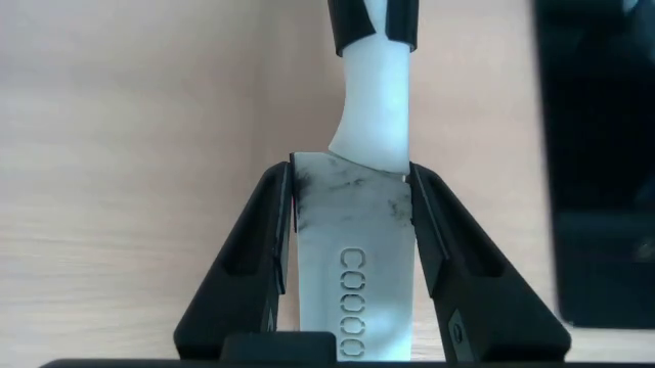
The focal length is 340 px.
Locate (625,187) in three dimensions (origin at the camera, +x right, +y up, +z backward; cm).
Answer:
(21.0, -0.5, -23.3)

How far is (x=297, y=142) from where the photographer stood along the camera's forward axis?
23.3 cm

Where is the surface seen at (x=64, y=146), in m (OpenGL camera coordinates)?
(-0.177, 0.023, -0.228)

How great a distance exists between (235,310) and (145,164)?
0.632 feet

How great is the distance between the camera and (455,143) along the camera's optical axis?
0.236 metres

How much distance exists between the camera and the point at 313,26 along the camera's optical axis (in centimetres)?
25.0

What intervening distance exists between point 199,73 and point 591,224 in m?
0.292

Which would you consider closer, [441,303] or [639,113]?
[441,303]

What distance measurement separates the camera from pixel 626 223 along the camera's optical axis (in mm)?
228

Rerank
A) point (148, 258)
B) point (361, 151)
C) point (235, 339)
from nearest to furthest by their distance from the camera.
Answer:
point (235, 339)
point (361, 151)
point (148, 258)

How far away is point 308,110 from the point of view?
238 mm

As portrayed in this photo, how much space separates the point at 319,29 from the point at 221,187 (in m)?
0.136

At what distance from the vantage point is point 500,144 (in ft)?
0.778

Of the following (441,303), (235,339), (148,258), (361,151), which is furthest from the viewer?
(148,258)

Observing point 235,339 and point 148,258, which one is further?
point 148,258

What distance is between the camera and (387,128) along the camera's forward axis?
11.6 cm

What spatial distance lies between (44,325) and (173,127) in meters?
0.147

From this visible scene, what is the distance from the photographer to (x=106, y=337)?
0.680ft

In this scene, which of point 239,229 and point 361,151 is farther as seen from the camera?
point 361,151

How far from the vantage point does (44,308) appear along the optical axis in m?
0.209

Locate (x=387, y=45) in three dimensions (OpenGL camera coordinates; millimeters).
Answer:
(21, 45, -113)

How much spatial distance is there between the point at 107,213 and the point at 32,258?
0.174 ft

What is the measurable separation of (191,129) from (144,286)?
0.108 m
